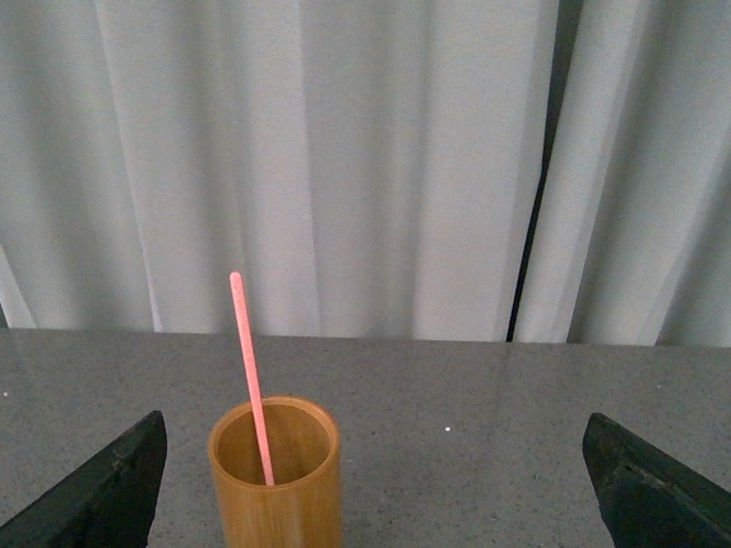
**does the gripper need to shift right to line up with the pink stick @ (250,362)
True or false?**
False

**how far in front of the tool tip is the orange-brown wooden cylindrical holder @ (281,528), along the approach**
Roughly 11.4 centimetres

**How far vertically does the orange-brown wooden cylindrical holder @ (281,528) sit from the gripper's forward line, in the gripper's own frame?**
18.5 centimetres down

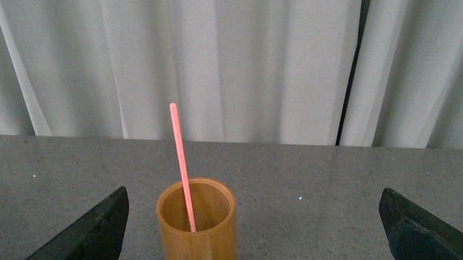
**does the gripper need to shift right to line up with the pink stick @ (187,188)
True or false?**
False

**how far in front of the tool tip is the orange-brown wooden cylindrical holder @ (201,257), along the approach**
Roughly 11.4 centimetres

**How far vertically does the orange-brown wooden cylindrical holder @ (201,257) sit from the gripper's forward line, in the gripper's own frame?**
18.4 centimetres down

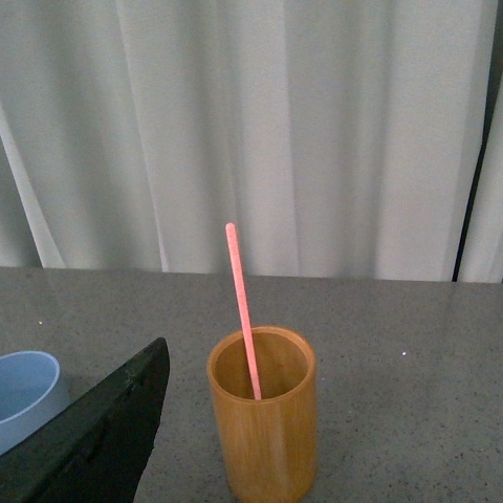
**does the gripper need to shift right to line up with the light blue plastic cup @ (15,393)
True or false?**
False

**how far in front of the tool tip is the light blue plastic cup @ (15,393), along the approach**
Roughly 18.0 centimetres

**How far vertically does the light blue plastic cup @ (15,393) sit from the gripper's forward line, in the gripper's own frame?**
21.9 centimetres down

